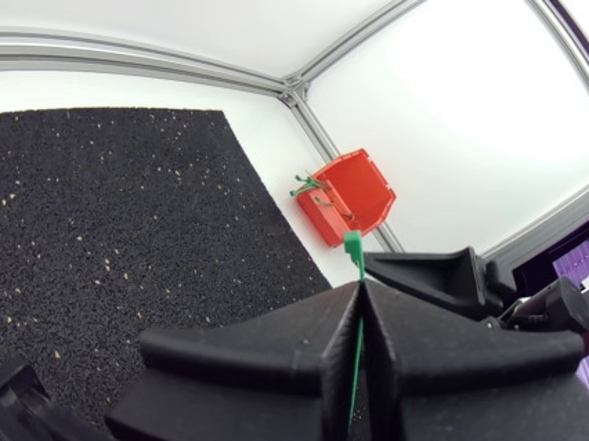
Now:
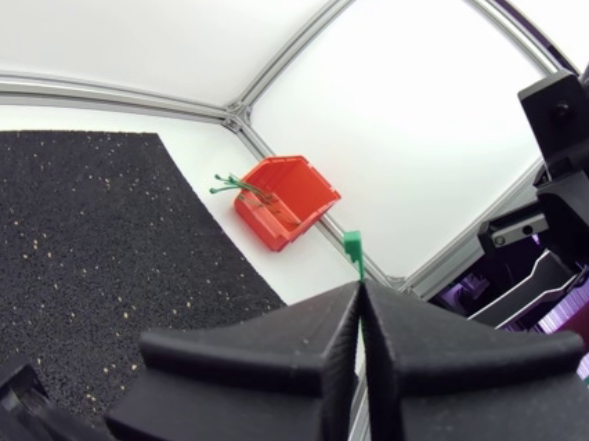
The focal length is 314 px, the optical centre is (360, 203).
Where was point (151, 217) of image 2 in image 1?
[226, 217]
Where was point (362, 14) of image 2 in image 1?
[441, 10]
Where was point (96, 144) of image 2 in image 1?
[160, 125]
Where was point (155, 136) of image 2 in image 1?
[220, 114]
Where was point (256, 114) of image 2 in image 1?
[314, 90]
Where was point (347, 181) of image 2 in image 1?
[400, 177]
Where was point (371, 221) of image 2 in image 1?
[416, 219]
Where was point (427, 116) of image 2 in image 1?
[489, 129]
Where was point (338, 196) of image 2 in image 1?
[393, 195]
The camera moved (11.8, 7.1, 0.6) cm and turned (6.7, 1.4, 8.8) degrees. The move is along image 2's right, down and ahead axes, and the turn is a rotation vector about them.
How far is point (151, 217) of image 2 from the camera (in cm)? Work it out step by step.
Same point in image 1: (226, 217)
Lens distortion: too large to triangulate
Depth ≈ 37.6 cm
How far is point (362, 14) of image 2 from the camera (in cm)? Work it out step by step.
Same point in image 1: (441, 10)
Lens distortion: too large to triangulate
Depth ≈ 77.4 cm
